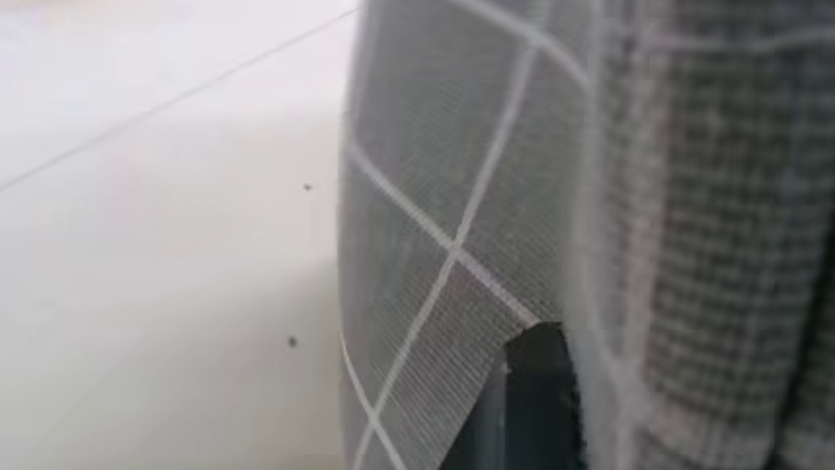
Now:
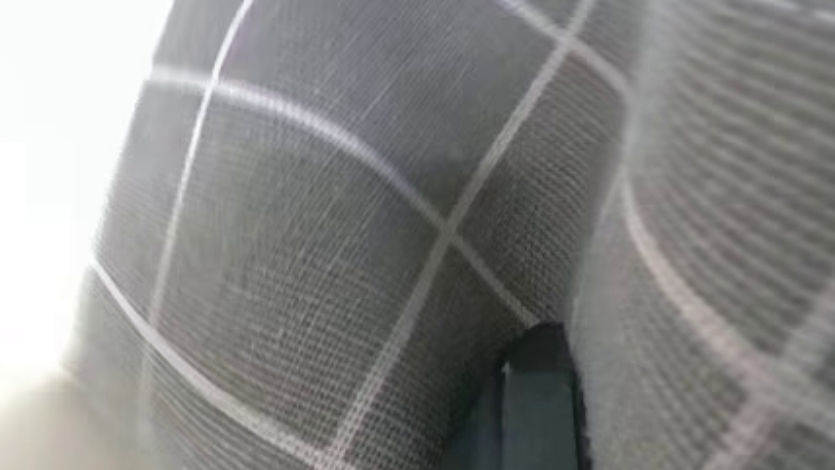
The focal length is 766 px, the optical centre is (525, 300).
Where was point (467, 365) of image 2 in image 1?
moved
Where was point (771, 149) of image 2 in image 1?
moved
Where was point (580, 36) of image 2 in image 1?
moved
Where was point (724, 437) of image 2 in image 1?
moved
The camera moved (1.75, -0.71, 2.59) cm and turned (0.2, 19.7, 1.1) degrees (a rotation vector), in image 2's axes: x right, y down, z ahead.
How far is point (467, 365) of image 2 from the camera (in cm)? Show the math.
Same point in image 1: it moved, so can't triangulate
Depth by eye ≈ 8.6 cm
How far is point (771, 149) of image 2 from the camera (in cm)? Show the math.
Same point in image 1: it moved, so can't triangulate
Depth by eye ≈ 5.3 cm
